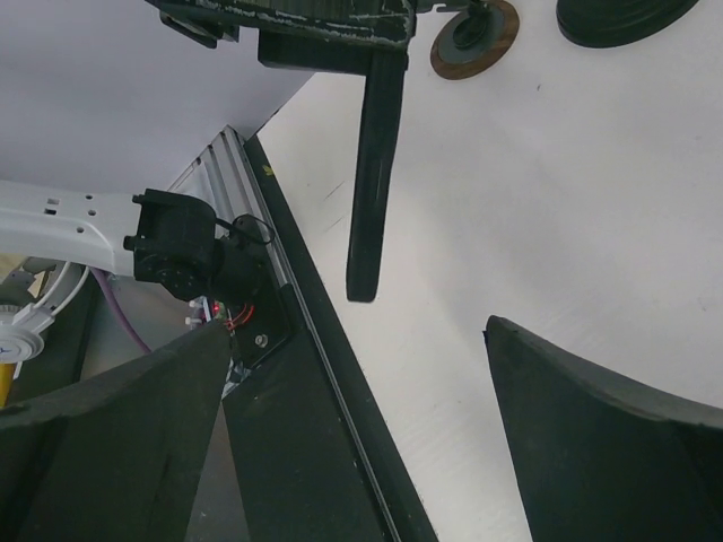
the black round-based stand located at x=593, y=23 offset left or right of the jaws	right 194 millimeters
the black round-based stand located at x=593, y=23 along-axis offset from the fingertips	314 millimeters
